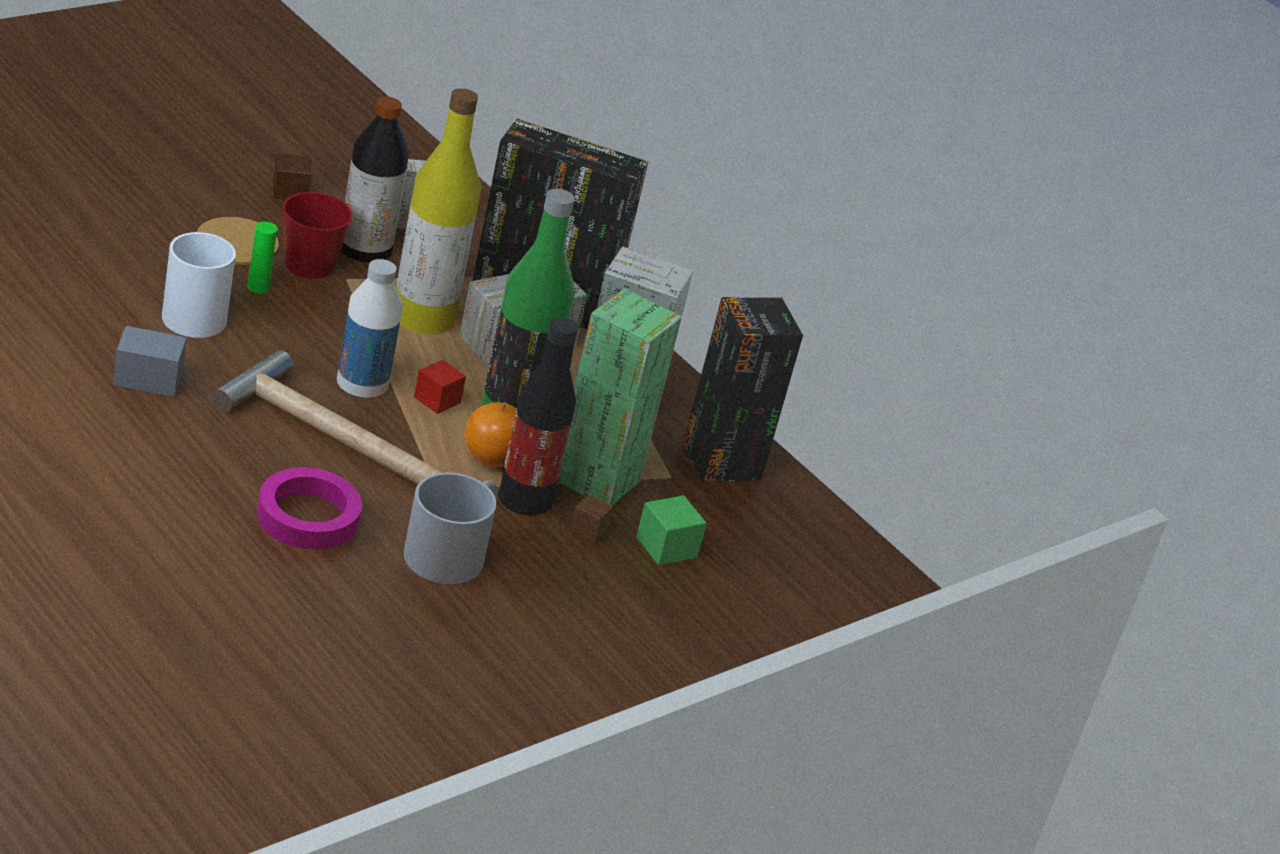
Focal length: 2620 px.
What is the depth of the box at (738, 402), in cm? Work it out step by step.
True size ~ 21.7 cm
Edge pixels: (718, 480), (767, 297)
Apparent size = sqrt((767 - 718)**2 + (480 - 297)**2) = 189 px
Depth = focal length * true size / apparent size = 2620 * 21.7 / 189 = 300.8 cm
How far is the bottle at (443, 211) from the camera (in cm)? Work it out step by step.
True size ~ 7.4 cm
Edge pixels: (411, 205), (475, 217)
Apparent size = sqrt((475 - 411)**2 + (217 - 205)**2) = 65 px
Depth = focal length * true size / apparent size = 2620 * 7.4 / 65 = 298.3 cm
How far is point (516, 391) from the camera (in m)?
2.900
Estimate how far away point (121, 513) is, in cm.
270.2
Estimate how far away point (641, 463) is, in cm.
290.1
